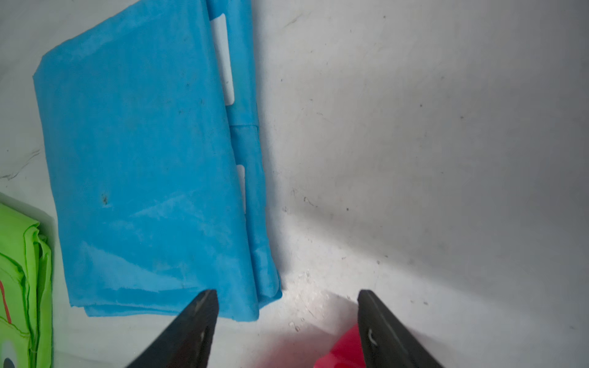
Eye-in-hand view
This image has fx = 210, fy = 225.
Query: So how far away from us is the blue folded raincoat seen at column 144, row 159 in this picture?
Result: 15.6 cm.
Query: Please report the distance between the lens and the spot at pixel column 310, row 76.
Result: 13.3 cm.
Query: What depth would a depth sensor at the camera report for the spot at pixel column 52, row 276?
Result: 25.1 cm.
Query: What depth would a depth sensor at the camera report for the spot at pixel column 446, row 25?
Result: 10.9 cm.
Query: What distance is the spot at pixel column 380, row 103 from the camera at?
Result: 12.0 cm.
